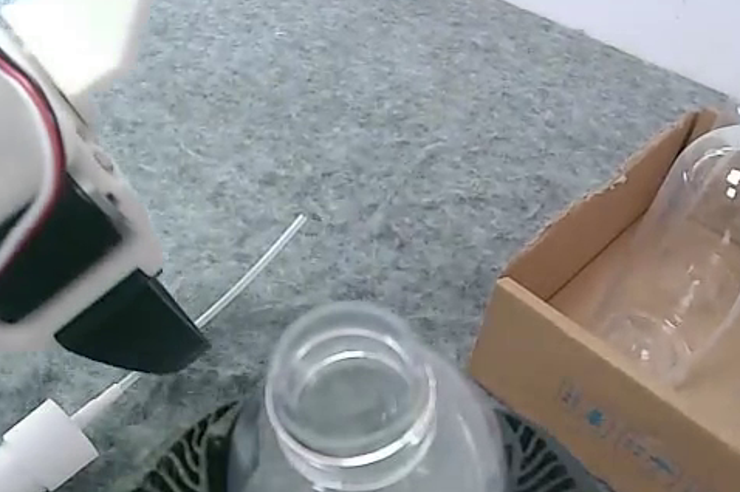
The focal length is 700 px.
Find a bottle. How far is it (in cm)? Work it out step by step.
Position in the image: (369, 463)
Edges: (229, 475), (503, 475)
Size in pixels = 503 - 229 = 274 px
Real size ≈ 4.5 cm
Depth = focal length × real size / size in pixels = 700 × 4.5 / 274 = 11.5 cm
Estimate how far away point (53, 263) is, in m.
0.141
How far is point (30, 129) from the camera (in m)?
0.126
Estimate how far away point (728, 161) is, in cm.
20.6
